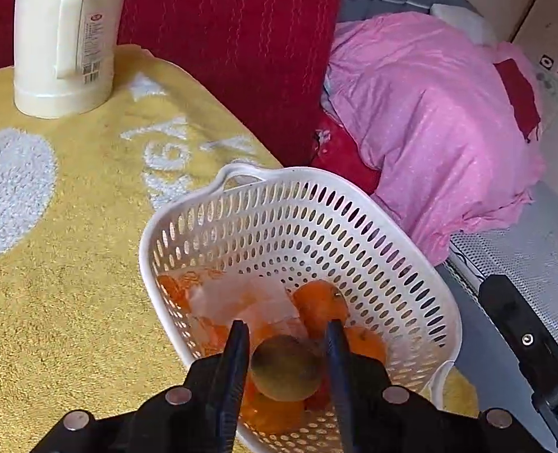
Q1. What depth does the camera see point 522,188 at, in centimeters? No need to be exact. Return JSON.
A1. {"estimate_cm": 133}

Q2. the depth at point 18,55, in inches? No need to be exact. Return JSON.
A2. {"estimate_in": 10}

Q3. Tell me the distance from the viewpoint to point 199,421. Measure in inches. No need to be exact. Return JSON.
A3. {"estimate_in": 3}

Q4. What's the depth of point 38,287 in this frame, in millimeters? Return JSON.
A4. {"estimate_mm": 186}

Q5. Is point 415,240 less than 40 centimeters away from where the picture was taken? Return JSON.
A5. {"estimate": false}

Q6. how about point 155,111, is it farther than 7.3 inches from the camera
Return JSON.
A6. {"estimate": true}

